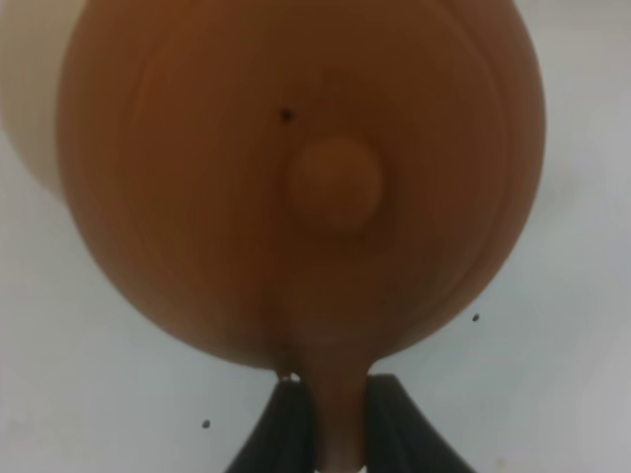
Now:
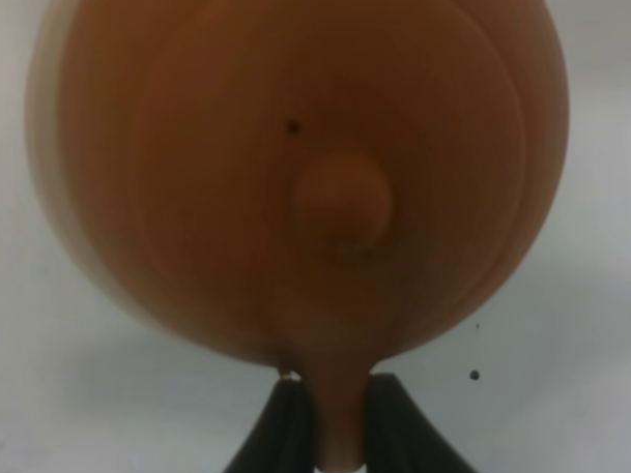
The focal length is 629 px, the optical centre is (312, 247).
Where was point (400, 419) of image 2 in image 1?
on the gripper
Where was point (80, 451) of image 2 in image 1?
[17, 305]
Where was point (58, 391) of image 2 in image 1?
[2, 259]
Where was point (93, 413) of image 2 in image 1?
[28, 278]
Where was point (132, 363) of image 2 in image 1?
[58, 243]
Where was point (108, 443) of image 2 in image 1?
[38, 301]
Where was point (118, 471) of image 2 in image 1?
[46, 322]
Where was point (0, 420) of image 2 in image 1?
out of view
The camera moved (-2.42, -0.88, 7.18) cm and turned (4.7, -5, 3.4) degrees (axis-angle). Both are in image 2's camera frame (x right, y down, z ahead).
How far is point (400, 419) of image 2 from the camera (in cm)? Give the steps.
Match in image 1: it moves with the camera, so can't triangulate
Estimated depth ≈ 9.7 cm
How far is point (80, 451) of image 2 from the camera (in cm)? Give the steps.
Match in image 1: (17, 305)
Lens distortion: small
Corrected for the turn = (17, 305) rotated by (-4.7, 5, -3.4) degrees = (84, 370)
Parallax in y = 370 − 451 = -81 px
Pixels from centre = 370 − 247 = 123 px
Depth = (focal length × move down − pixels from centre × move ahead) / parallax = (629 × (-0.88) − 123 × 7.18) / (-81) = (-553.52 − 883.14) / (-81) = -1436.66 / (-81) = 17.7 cm
